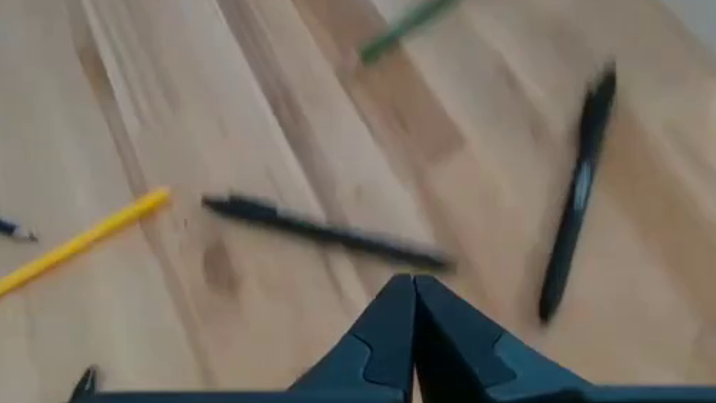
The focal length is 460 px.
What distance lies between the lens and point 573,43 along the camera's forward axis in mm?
257

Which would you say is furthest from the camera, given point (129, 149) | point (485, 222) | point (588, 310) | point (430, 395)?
point (129, 149)

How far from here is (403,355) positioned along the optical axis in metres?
0.067

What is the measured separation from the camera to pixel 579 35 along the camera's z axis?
25.8 centimetres

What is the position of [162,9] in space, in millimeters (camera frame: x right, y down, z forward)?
(-134, -132, 325)

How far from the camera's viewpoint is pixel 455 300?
0.290 feet

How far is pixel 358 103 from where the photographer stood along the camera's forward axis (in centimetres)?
27.0

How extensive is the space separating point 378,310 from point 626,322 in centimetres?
17.5

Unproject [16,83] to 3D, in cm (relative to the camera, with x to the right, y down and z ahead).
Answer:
(-23.5, -8.1, 32.6)

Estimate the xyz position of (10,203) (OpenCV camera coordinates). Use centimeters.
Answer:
(-21.6, 0.2, 29.3)

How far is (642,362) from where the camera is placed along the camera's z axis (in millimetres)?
199

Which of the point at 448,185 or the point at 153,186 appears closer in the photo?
the point at 448,185

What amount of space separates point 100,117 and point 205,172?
3.49 inches

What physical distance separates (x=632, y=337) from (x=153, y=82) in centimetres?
30.9

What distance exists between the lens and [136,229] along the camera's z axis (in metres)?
0.270

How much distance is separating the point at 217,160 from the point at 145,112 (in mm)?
65

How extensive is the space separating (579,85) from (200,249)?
22.6 centimetres

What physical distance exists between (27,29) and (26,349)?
0.752ft

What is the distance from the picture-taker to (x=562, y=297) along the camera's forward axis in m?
0.214

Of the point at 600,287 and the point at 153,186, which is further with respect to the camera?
the point at 153,186

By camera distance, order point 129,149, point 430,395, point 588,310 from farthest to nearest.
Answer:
point 129,149 → point 588,310 → point 430,395

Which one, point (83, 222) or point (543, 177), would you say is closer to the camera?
point (543, 177)

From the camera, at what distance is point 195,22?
31.5cm
